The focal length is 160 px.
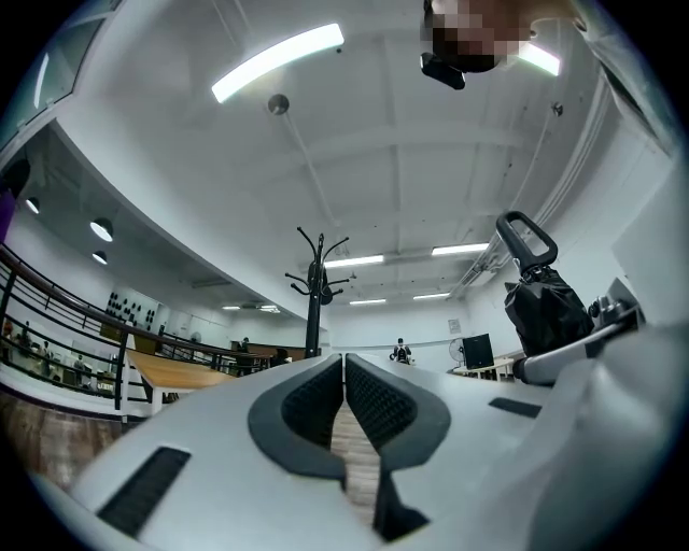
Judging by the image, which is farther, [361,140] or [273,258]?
[273,258]

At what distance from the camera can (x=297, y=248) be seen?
4.244 meters

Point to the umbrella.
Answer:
(547,309)

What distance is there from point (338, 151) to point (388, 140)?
80.4cm

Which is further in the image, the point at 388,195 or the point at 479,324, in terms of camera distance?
the point at 479,324

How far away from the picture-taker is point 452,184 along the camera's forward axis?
260.6 centimetres

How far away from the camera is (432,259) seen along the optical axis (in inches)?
171.95

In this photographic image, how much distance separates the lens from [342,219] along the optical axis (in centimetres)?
347.3

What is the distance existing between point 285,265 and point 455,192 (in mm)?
4503

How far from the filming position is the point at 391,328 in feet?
20.036

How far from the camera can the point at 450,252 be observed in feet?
9.517

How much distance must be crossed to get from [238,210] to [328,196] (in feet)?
5.961

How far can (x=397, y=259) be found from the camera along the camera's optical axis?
4.404 m

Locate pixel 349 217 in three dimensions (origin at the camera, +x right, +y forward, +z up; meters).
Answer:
(0.129, 3.442, 1.240)

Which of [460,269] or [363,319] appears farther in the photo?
[363,319]

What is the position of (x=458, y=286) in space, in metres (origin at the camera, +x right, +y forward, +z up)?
(3.987, 4.981, -0.427)

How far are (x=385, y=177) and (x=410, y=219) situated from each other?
3.873 ft

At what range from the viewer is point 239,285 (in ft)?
8.972
